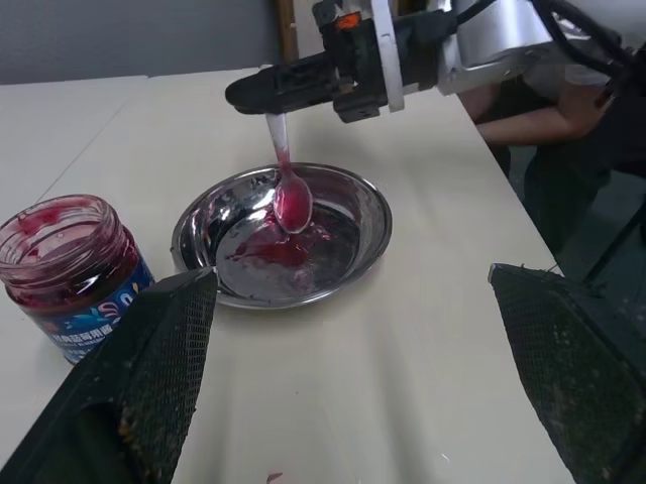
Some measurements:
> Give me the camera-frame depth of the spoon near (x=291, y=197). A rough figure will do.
Approximately 26 cm.
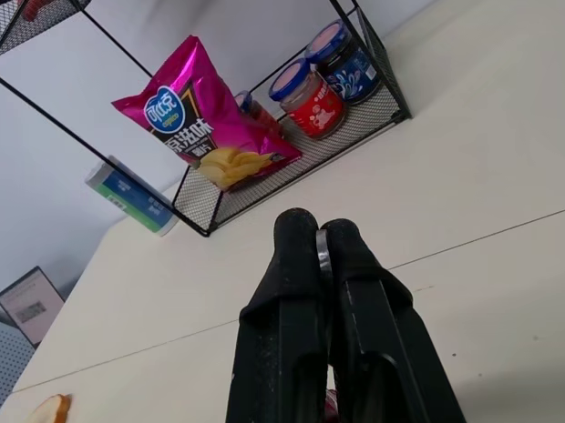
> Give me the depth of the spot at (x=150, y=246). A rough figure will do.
Approximately 61 cm.
